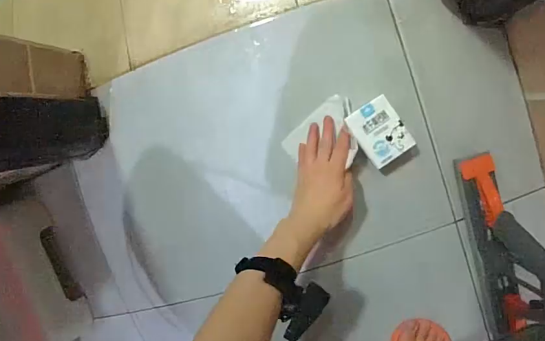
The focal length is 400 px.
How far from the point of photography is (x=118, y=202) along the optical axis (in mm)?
657

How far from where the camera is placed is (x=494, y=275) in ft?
1.68

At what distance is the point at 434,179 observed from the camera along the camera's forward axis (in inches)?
21.79

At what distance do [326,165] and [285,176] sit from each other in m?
0.08

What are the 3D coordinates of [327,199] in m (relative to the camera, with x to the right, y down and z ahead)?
(0.069, 0.036, 0.501)

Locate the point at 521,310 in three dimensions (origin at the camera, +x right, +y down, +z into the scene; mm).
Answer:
(347, 220, 478)

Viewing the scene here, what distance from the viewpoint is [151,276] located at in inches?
25.91

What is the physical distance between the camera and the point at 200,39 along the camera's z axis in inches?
23.73

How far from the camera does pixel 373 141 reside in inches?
20.50

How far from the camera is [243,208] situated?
619 mm

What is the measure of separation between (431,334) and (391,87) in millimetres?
396

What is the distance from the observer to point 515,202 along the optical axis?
56.8 cm

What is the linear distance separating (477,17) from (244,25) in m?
0.35

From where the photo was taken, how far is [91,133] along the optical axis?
656 millimetres

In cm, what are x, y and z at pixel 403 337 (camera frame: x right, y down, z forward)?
(19.2, 27.2, 57.4)

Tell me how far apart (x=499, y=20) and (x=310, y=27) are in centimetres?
27.8
